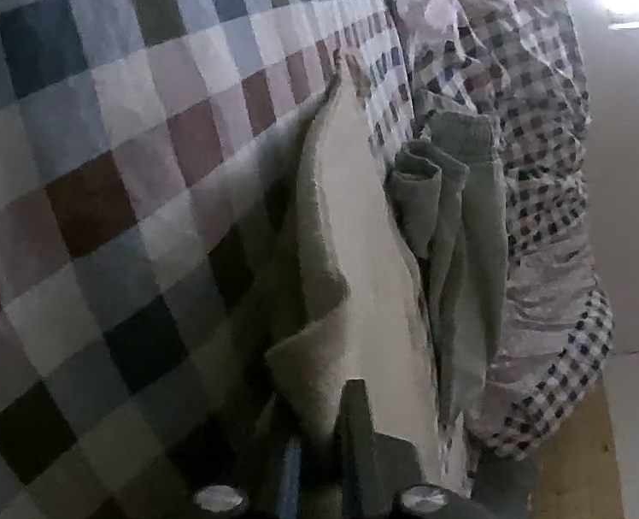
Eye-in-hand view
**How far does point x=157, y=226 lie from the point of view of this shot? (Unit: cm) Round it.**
16 cm

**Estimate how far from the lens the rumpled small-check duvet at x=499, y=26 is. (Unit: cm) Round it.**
83 cm

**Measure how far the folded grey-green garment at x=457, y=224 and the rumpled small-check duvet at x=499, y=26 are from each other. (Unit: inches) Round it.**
20 in

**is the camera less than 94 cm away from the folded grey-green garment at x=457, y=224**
yes

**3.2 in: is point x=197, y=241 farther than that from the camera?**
yes

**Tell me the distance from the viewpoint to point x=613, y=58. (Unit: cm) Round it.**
124 cm

